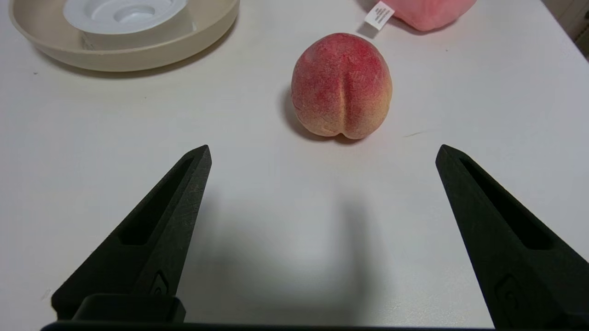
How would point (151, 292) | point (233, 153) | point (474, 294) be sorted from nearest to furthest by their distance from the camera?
1. point (151, 292)
2. point (474, 294)
3. point (233, 153)

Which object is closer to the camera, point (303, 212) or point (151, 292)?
point (151, 292)

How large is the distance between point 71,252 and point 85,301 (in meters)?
0.155

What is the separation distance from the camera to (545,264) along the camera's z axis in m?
0.073

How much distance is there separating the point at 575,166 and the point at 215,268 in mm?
287

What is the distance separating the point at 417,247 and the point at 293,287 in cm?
8.4

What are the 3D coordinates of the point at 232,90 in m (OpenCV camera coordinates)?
(-0.058, -0.072, 0.271)

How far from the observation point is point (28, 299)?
16.5cm

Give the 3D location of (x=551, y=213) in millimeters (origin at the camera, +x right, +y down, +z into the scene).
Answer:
(182, 32, 213)

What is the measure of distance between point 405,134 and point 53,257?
0.859 feet

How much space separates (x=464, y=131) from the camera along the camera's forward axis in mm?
257

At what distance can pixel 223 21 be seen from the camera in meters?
0.288

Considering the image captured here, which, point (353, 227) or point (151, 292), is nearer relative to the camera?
point (151, 292)

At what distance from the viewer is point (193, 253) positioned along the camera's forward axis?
0.184 meters

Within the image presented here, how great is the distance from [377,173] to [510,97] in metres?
0.174

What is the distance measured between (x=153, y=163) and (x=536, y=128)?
32.4 cm

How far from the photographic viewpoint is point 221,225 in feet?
0.640

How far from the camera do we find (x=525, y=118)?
0.271 meters

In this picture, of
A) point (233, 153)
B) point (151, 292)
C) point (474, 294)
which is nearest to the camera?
point (151, 292)

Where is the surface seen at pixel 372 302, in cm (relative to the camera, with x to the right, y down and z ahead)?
(4.3, 7.7, 17.2)

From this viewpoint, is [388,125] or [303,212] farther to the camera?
[388,125]

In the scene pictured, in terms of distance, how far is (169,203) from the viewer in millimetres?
93

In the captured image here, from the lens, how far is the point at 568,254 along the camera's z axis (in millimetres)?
76
